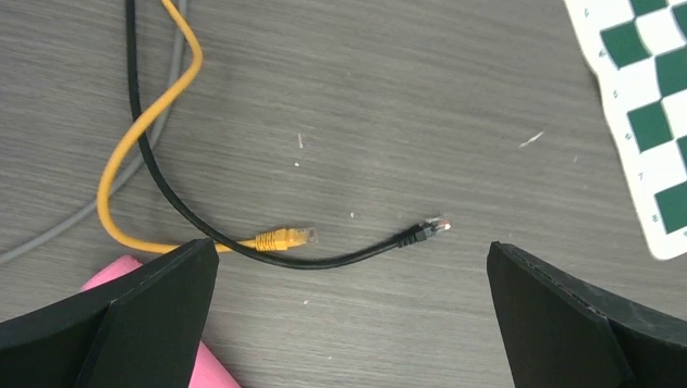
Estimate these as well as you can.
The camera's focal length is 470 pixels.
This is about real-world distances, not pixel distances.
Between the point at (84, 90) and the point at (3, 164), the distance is 7.3 cm.
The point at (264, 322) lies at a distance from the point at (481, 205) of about 18.9 cm.
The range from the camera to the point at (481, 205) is 37.0 cm.
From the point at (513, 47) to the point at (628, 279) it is 21.8 cm.
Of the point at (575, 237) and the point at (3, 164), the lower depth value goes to the point at (3, 164).
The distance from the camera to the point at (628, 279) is 38.6 cm.
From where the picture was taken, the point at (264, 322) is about 34.5 cm away.
